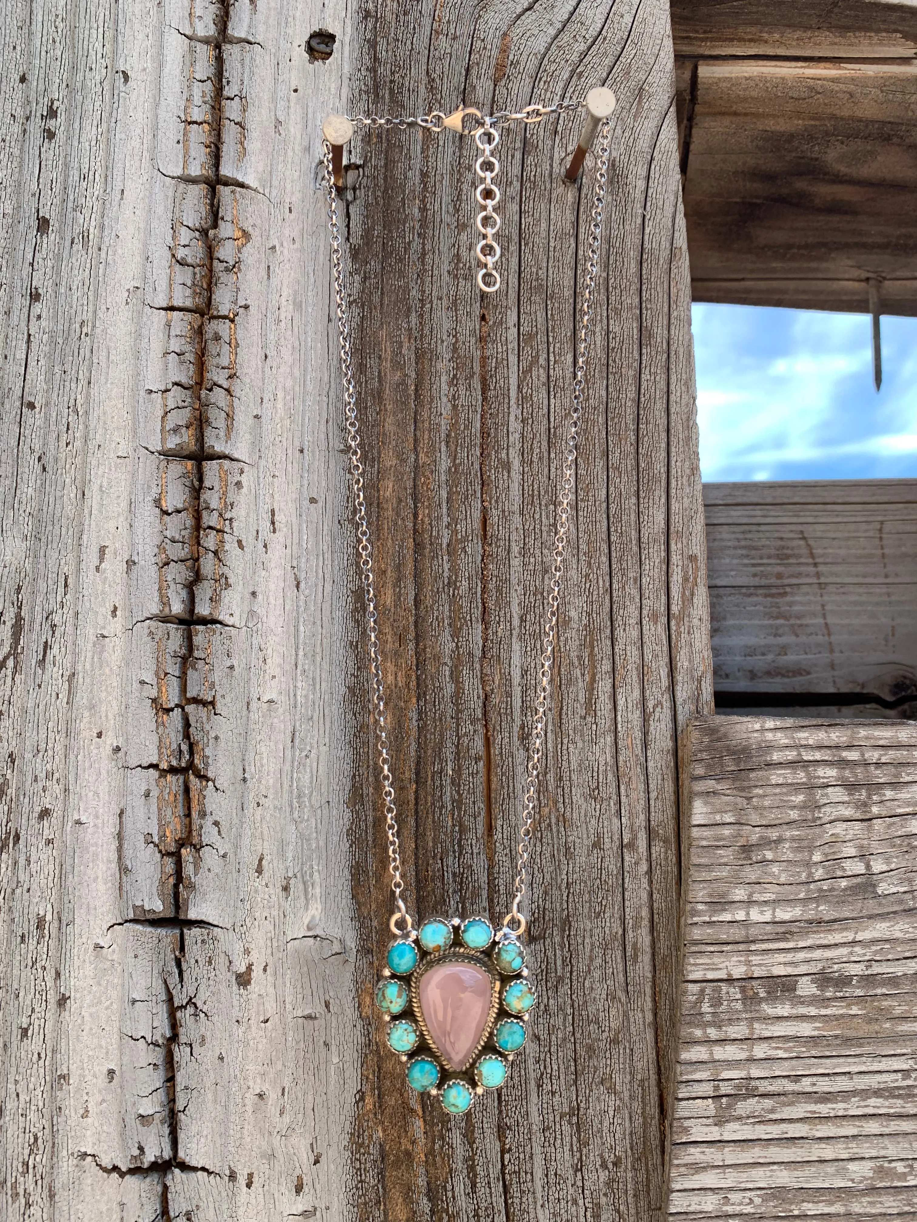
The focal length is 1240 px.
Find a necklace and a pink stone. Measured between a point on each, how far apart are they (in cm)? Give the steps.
Necklace: pixel (462, 962), depth ≈ 27.6 cm
Pink stone: pixel (456, 1008), depth ≈ 27.5 cm
Gap in the image plane ≈ 1.0 cm
Depth gap = 27.6 - 27.5 = 0.1 cm
Total distance = √(gap in the image plane² + depth gap²) = √(1.0² + 0.1²) = 1.0 cm
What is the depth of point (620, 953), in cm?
28.7
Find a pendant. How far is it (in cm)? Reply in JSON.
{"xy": [456, 1005], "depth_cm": 27.5}
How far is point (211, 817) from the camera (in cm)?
28.3
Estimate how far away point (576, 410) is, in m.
0.308
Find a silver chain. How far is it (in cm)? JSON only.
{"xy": [566, 474], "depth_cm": 30.4}
